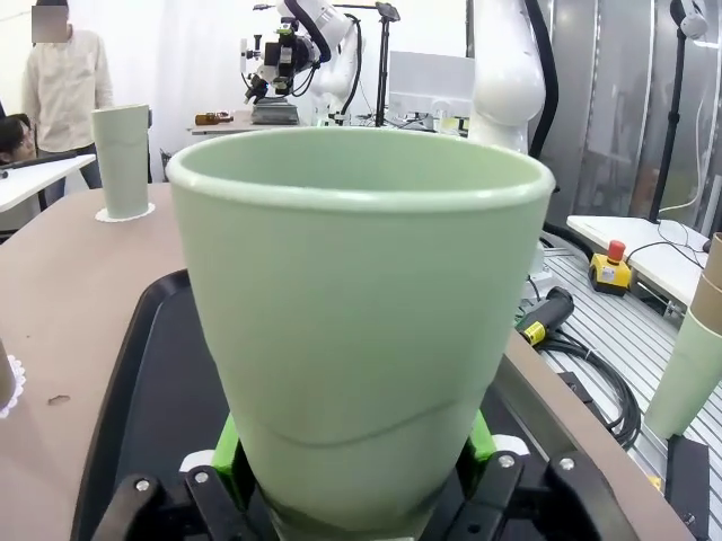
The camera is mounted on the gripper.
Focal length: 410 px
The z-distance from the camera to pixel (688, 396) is 342 millimeters.
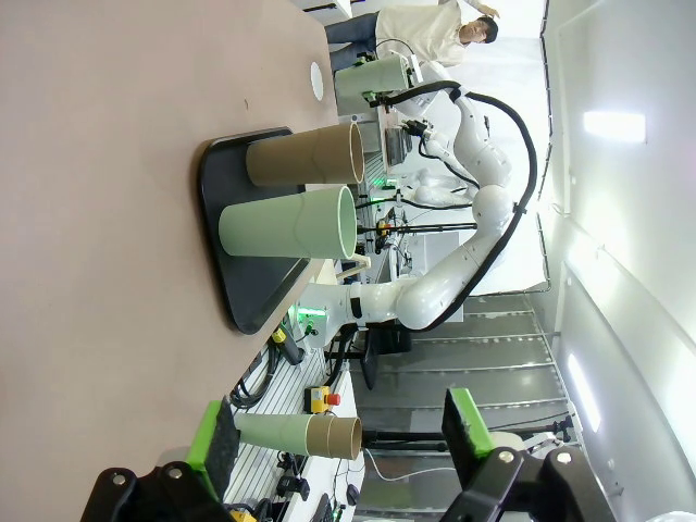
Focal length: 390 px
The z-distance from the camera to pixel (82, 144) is 260 millimeters.
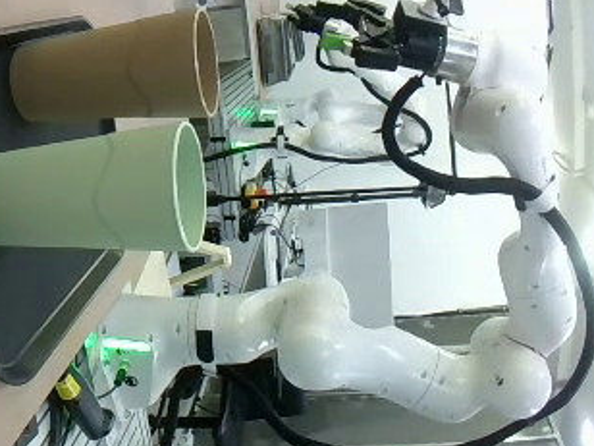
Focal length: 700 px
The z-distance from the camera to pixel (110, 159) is 415 millimeters.
